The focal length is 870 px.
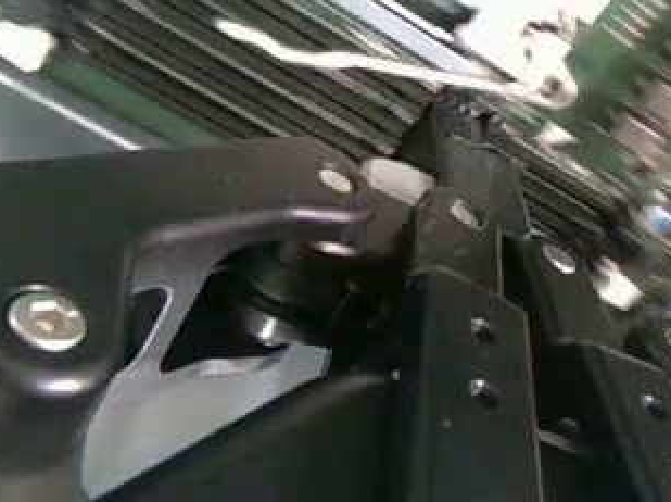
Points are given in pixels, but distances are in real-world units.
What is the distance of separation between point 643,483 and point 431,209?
50 millimetres

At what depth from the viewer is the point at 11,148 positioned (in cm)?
20.3

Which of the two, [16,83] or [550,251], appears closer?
[550,251]

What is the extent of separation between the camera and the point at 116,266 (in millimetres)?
80

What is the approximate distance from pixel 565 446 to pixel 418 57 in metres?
0.122

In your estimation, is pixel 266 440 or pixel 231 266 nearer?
pixel 266 440

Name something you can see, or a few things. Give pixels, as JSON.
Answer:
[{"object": "thin wire locking lever", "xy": [326, 61]}]

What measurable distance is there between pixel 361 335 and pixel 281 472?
41mm

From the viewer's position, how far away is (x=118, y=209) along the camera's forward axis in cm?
8.7

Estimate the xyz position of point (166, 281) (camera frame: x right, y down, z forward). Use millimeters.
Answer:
(-18, 3, 92)

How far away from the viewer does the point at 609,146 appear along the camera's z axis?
204 millimetres

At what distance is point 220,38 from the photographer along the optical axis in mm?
195

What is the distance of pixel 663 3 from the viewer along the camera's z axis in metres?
0.182

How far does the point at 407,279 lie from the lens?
0.338 feet

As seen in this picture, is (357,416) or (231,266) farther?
(231,266)

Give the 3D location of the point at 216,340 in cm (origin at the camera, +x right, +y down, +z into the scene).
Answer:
(-1.4, 1.1, 10.7)

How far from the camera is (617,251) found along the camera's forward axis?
0.209 meters
